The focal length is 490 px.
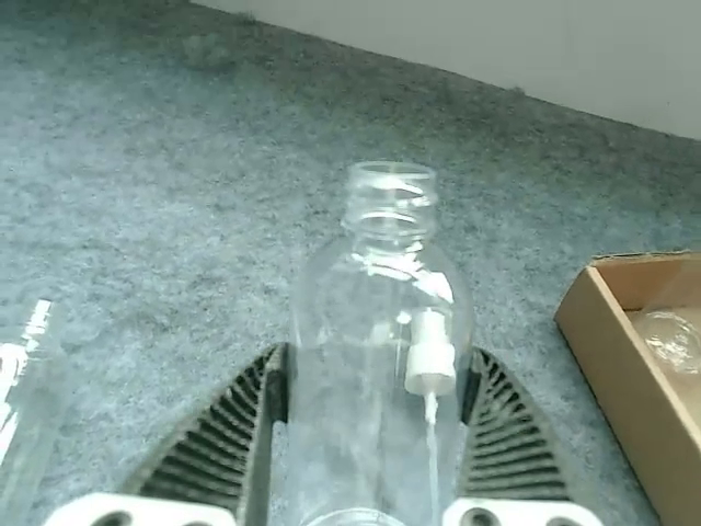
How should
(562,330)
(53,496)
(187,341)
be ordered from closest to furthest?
(53,496)
(187,341)
(562,330)

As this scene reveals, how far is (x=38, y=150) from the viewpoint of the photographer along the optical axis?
29.5 cm

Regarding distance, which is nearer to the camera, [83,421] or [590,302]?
[83,421]

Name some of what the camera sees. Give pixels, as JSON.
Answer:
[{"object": "clear bottle", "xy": [382, 318]}]

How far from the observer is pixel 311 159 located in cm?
32.1

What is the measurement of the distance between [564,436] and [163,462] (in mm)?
176

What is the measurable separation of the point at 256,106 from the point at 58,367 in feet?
0.719

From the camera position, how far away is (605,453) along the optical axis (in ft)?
0.693

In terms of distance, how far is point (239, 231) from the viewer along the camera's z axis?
271 millimetres

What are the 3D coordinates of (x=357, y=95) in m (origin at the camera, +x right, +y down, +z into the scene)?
(-0.004, -0.128, 0.378)

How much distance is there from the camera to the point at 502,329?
0.248 m

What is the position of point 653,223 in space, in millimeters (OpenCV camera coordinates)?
(187, -26, 319)

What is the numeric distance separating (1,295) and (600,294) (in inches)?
10.65

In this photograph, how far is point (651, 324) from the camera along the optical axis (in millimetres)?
257

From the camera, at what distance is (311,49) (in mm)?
418

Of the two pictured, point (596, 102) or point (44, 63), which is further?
point (596, 102)

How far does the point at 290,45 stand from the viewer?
0.419 metres

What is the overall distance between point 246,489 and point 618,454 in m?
0.180
